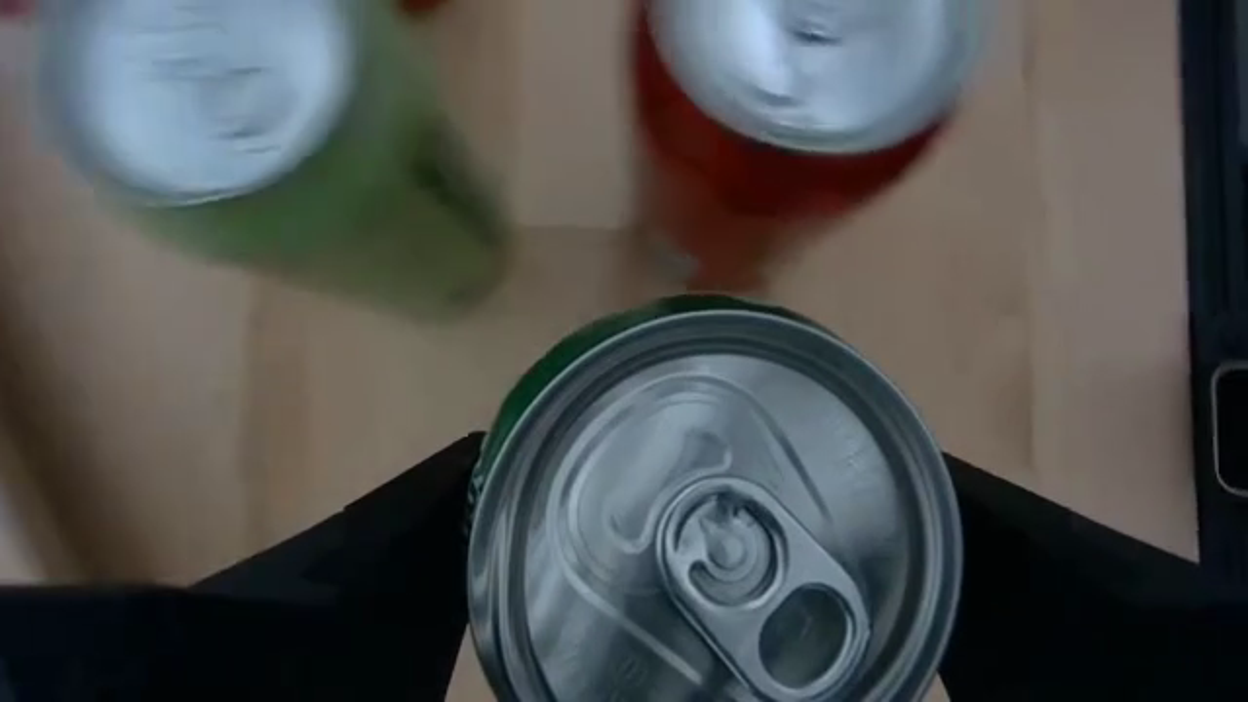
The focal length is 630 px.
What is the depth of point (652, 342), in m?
0.07
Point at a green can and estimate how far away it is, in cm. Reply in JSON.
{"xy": [248, 119], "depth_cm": 10.6}
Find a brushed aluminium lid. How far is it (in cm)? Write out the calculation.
Position in the image: (197, 86)
Edges: (49, 102), (344, 102)
Span in pixels = 344 − 49 = 295 px
True span ≈ 5.1 cm
Depth = focal length × true span ÷ span in pixels = 630 × 5.1 ÷ 295 = 10.9 cm
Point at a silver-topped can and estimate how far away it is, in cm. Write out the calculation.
Position in the image: (716, 539)
Edges: (472, 499), (954, 499)
Span in pixels = 954 − 472 = 482 px
True span ≈ 5.3 cm
Depth = focal length × true span ÷ span in pixels = 630 × 5.3 ÷ 482 = 6.9 cm
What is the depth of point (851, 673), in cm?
6.5
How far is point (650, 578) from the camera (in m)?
0.07
